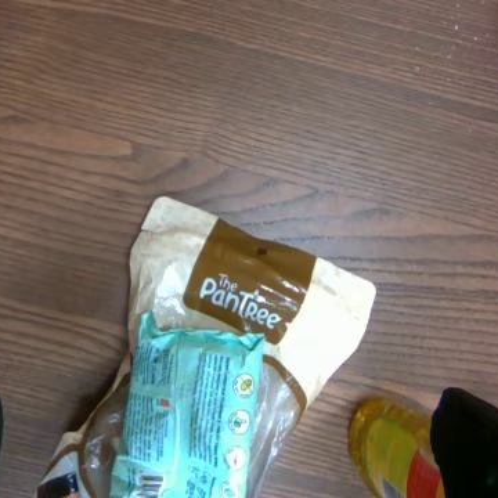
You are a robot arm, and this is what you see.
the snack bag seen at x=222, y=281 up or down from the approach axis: down
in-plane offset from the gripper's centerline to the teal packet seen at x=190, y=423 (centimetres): 1.0 left, 11.8 down
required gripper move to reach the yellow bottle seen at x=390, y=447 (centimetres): 10.4 right, 14.0 down, 10.8 forward
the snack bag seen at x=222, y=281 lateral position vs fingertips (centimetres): 0.8 right
